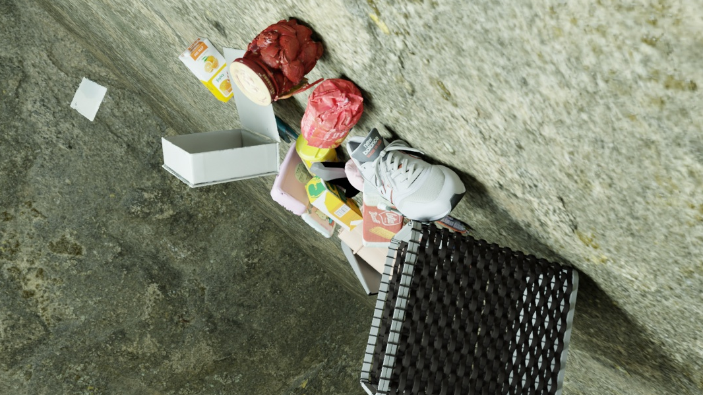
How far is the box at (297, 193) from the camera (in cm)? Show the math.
Edge pixels: (287, 150), (331, 236)
True span ≈ 19.5 cm
Span in pixels = √((331 − 287)² + (236 − 150)²) = 97 px
Focal length ≈ 610 px
Distance from the camera = focal length × true span / span in pixels = 610 × 19.5 / 97 = 122.6 cm
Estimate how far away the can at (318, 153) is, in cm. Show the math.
Edge pixels: (297, 137), (309, 170)
True span ≈ 6.7 cm
Span in pixels = √((309 − 297)² + (170 − 137)²) = 35 px
Distance from the camera = focal length × true span / span in pixels = 610 × 6.7 / 35 = 116.8 cm
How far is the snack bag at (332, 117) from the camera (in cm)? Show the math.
Edge pixels: (332, 78), (332, 148)
True span ≈ 10.3 cm
Span in pixels = 148 − 78 = 70 px
Distance from the camera = focal length × true span / span in pixels = 610 × 10.3 / 70 = 89.8 cm
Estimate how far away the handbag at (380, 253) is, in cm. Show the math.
Edge pixels: (401, 216), (355, 273)
True span ≈ 15.2 cm
Span in pixels = √((401 − 355)² + (273 − 216)²) = 73 px
Distance from the camera = focal length × true span / span in pixels = 610 × 15.2 / 73 = 127.0 cm
